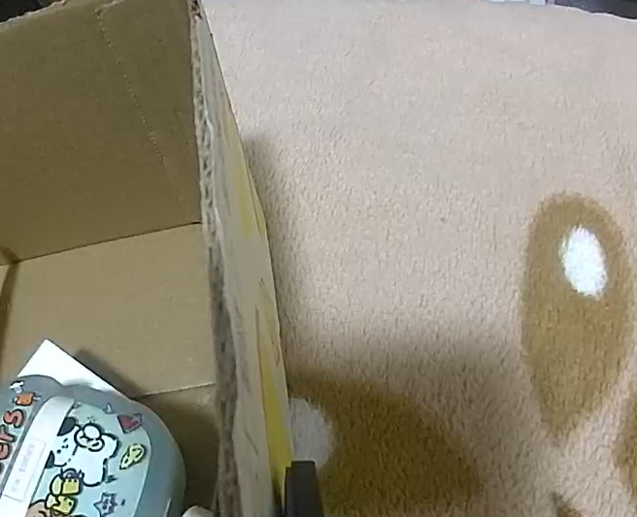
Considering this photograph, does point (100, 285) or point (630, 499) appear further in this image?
point (100, 285)

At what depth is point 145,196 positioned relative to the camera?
213 millimetres

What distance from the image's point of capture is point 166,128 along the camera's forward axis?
188 millimetres

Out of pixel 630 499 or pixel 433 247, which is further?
pixel 433 247

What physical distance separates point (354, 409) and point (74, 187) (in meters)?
0.125

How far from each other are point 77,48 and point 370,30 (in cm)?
19.8

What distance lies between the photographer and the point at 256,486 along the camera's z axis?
0.085m

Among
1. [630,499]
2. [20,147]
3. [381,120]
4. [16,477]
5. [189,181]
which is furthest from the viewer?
[381,120]

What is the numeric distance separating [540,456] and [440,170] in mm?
123

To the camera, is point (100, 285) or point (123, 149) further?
point (100, 285)

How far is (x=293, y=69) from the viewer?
0.297 meters

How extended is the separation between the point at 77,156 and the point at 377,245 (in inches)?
4.43

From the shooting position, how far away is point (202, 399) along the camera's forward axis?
0.622 feet

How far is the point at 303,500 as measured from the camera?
9.7 centimetres

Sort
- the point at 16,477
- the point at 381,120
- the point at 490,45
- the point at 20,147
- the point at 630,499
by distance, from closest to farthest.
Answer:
the point at 16,477 < the point at 630,499 < the point at 20,147 < the point at 381,120 < the point at 490,45

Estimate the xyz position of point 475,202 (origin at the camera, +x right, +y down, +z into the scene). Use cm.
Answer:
(6.2, -2.3, 23.1)

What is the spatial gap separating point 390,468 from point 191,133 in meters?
0.124

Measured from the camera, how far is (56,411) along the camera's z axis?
135mm

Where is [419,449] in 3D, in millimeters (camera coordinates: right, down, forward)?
(32, 58, 176)

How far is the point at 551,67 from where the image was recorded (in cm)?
28.1

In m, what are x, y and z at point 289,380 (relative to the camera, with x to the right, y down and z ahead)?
(-0.009, 0.040, 0.194)

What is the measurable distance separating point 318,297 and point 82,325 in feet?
0.293

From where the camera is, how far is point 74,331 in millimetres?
210
